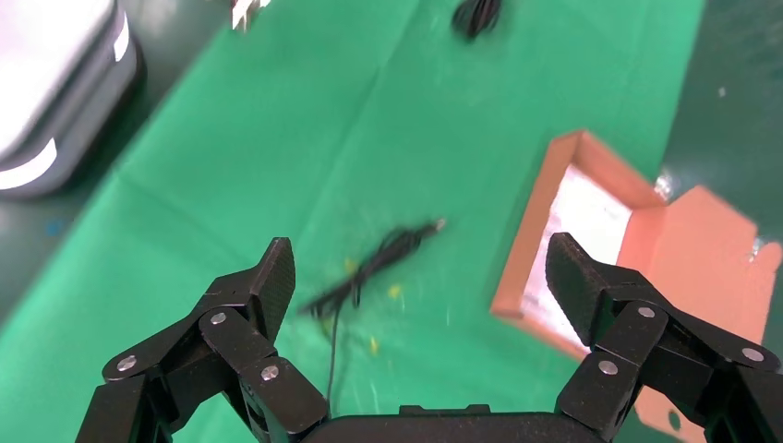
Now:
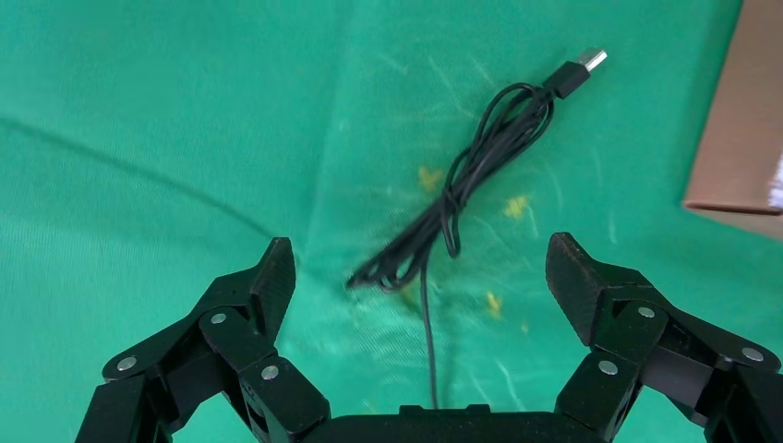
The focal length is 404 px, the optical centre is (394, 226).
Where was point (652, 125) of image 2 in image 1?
[474, 263]
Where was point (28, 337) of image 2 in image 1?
[113, 302]
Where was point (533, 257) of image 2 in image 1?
[400, 322]
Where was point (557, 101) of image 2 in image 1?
[422, 240]
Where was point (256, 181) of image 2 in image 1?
[261, 246]
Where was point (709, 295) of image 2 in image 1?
[503, 371]
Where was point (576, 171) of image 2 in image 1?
[430, 279]
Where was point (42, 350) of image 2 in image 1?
[118, 311]
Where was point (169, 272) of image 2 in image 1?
[201, 284]
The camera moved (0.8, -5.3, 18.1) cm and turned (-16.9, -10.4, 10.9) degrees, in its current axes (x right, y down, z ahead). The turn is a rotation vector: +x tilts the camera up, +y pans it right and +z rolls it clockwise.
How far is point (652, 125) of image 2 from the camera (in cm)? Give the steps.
Match in image 1: (474, 263)
Lens distortion: small
With the camera's turn undone = (474, 263) rotated by (16.9, 10.4, -10.9) degrees = (551, 117)
Parallax in x = 551 − 652 = -101 px
Pixels from centre = 551 − 394 = 157 px
Depth = (focal length × move right − pixels from centre × move ahead) ÷ parallax = (404 × 0.8 − 157 × 18.1) ÷ (-101) = (323.2 − 2841.7) ÷ (-101) = -2518.5 ÷ (-101) = 24.9 cm
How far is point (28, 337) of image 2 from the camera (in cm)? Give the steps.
Match in image 1: (113, 302)
Lens distortion: small
With the camera's turn undone = (113, 302) rotated by (16.9, 10.4, -10.9) degrees = (222, 220)
Parallax in x = 222 − 28 = 194 px
Pixels from centre = 222 − 394 = -172 px
Depth = (focal length × move right − pixels from centre × move ahead) ÷ parallax = (404 × 0.8 − (-172) × 18.1) ÷ 194 = (323.2 − (-3113.2)) ÷ 194 = 3436.4 ÷ 194 = 17.7 cm
